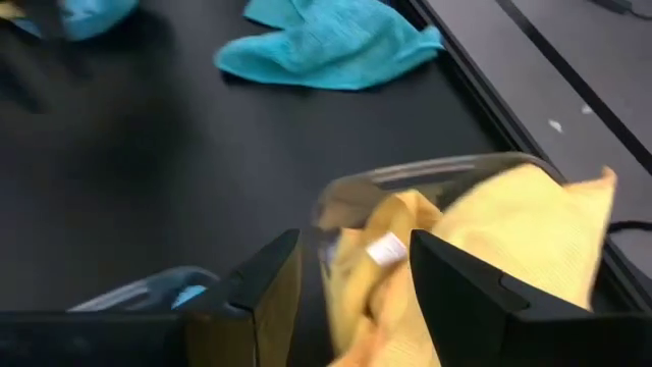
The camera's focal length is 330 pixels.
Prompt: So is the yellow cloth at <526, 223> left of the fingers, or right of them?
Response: From what I can see, right.

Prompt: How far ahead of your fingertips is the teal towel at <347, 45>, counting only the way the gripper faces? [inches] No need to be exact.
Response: About 11 in along the axis.

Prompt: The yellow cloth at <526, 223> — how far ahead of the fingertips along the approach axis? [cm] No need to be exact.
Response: 8 cm from the fingertips.

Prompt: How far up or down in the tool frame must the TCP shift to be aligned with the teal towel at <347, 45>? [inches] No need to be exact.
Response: Shift 3 in up.

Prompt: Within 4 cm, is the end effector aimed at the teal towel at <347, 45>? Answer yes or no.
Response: no

